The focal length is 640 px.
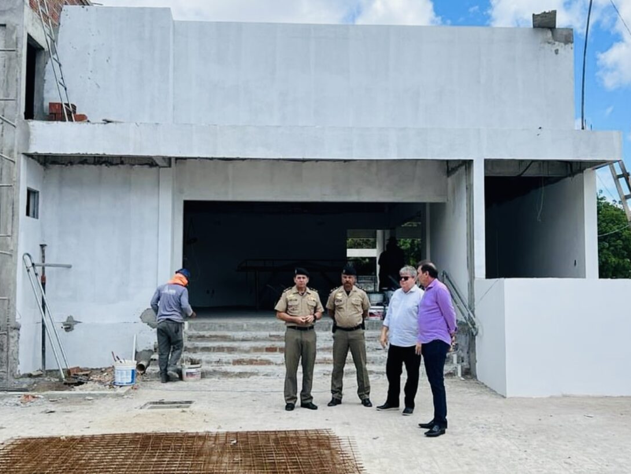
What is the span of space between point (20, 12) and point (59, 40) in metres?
1.52

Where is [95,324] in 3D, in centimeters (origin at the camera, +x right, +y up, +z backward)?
(-352, -139, -1024)

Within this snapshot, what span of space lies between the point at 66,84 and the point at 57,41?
76cm

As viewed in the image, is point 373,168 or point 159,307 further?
point 373,168

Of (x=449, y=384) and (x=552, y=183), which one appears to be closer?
(x=449, y=384)

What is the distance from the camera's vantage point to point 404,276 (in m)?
6.84

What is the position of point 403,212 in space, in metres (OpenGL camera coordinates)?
(2.21, 0.62, -15.99)

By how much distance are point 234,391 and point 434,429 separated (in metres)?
3.26

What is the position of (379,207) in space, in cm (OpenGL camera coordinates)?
(185, 86, -1853)

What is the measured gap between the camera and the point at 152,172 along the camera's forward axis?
10559 mm

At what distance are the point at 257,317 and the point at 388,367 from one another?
18.7 ft

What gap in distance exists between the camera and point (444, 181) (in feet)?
36.8

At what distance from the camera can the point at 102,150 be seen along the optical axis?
968cm

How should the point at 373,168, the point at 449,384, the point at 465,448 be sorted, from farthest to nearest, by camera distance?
the point at 373,168, the point at 449,384, the point at 465,448

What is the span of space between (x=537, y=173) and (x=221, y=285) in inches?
387

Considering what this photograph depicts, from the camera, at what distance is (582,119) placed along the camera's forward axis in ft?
37.4

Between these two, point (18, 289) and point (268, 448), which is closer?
point (268, 448)

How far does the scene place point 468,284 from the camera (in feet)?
32.6

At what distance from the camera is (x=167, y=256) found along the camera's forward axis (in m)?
10.4

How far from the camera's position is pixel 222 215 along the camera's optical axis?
1823 centimetres

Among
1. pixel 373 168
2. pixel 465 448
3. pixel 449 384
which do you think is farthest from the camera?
pixel 373 168

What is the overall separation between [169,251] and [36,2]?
442 centimetres

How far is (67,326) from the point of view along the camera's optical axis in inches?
400
